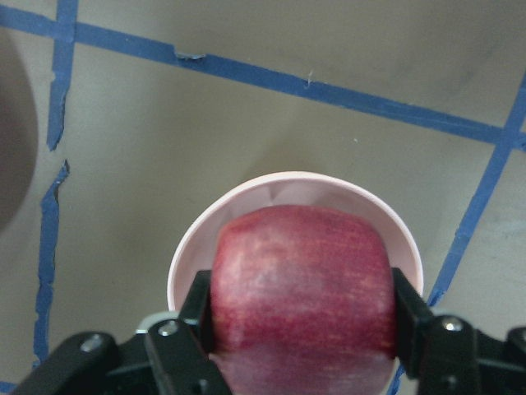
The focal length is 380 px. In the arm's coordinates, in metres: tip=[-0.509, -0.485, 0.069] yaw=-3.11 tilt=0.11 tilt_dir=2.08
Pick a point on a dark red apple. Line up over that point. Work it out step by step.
Dark red apple: pixel (301, 285)
Going straight down, the gripper lands at: (297, 289)
Error right in the image: about -0.002 m
Error up in the image: about 0.019 m
Image right, in the arm's axes = (cos(yaw), sin(yaw)) = (cos(-3.11), sin(-3.11)) = (-1.000, -0.032)
Image up, in the arm's axes = (-sin(yaw), cos(yaw)) = (0.032, -1.000)
Move = error right * image right + error up * image up = -0.002 * (-1.000, -0.032) + 0.019 * (0.032, -1.000) = (0.003, -0.019) m
Goal = tip + move = (-0.509, -0.485) + (0.003, -0.019) = (-0.506, -0.504) m
Distance to move = sqrt(0.003^2 + (-0.019)^2) = 0.019 m
Lined up already (within 0.02 m)? 0.019 < 0.02, so yes
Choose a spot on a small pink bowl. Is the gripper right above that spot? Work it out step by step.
Small pink bowl: pixel (329, 190)
Going straight down, the gripper lands at: (297, 289)
Error right in the image: about 0.023 m
Error up in the image: about 0.024 m
Image right, in the arm's axes = (cos(yaw), sin(yaw)) = (cos(-3.11), sin(-3.11)) = (-1.000, -0.032)
Image up, in the arm's axes = (-sin(yaw), cos(yaw)) = (0.032, -1.000)
Move = error right * image right + error up * image up = 0.023 * (-1.000, -0.032) + 0.024 * (0.032, -1.000) = (-0.022, -0.025) m
Goal = tip + move = (-0.509, -0.485) + (-0.022, -0.025) = (-0.531, -0.510) m
Distance to move = sqrt((-0.022)^2 + (-0.025)^2) = 0.033 m
Lined up (within 0.02 m)? 0.033 >= 0.02, so no
